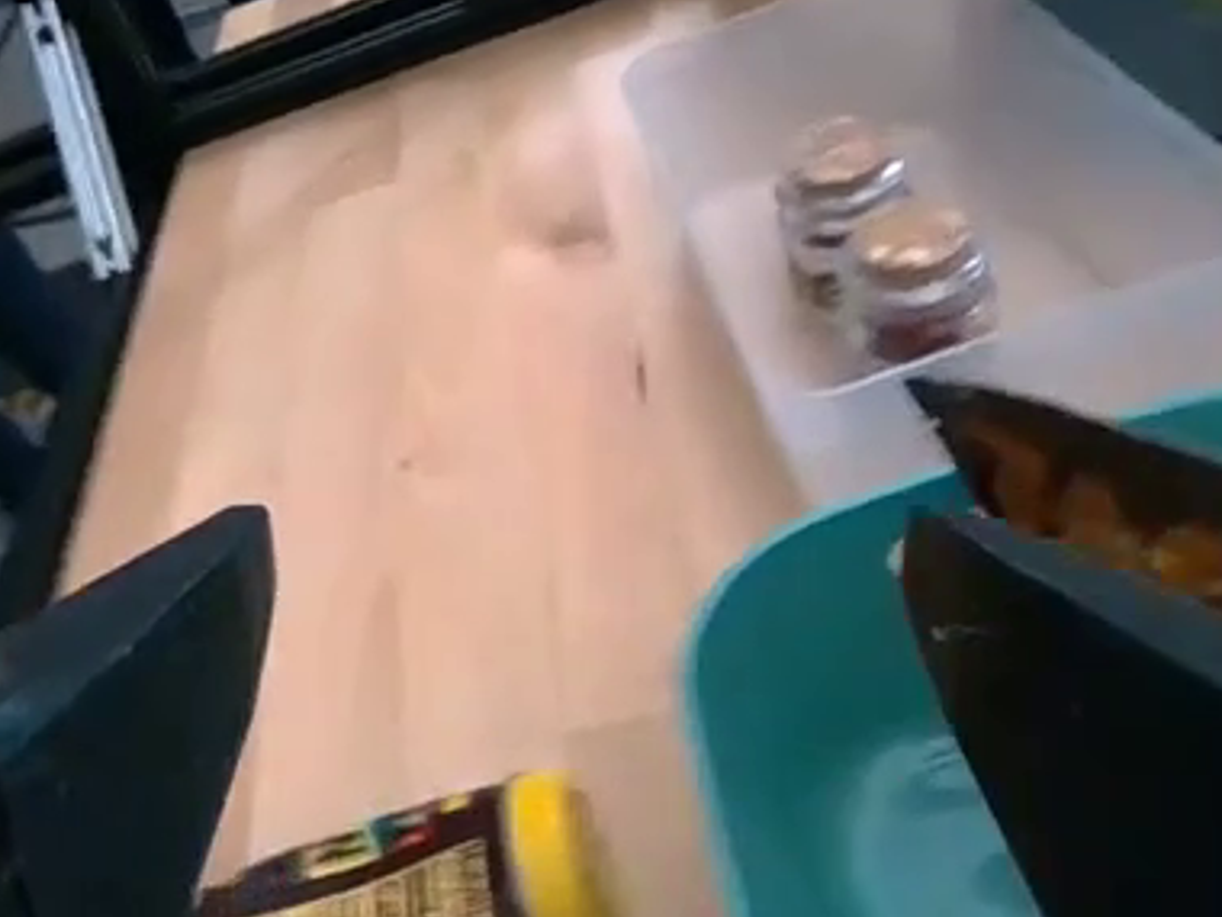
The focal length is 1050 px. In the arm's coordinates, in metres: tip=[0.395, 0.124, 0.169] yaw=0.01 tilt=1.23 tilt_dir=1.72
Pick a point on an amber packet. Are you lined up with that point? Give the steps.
Amber packet: at (1185, 545)
Spot straight below the gripper: (751, 884)
Error right in the image ≈ 0.073 m
Error up in the image ≈ 0.025 m
Image right, in the arm's axes = (cos(yaw), sin(yaw)) = (cos(0.01), sin(0.01)) = (1.000, 0.010)
Image up, in the arm's axes = (-sin(yaw), cos(yaw)) = (-0.010, 1.000)
Move = error right × image right + error up × image up = 0.073 × (1.000, 0.010) + 0.025 × (-0.010, 1.000) = (0.073, 0.026) m
Goal = tip + move = (0.395, 0.124) + (0.073, 0.026) = (0.468, 0.150) m
Distance to move = √(0.073² + 0.026²) = 0.077 m
Lined up (within 0.02 m)? 0.077 ≥ 0.02, so no
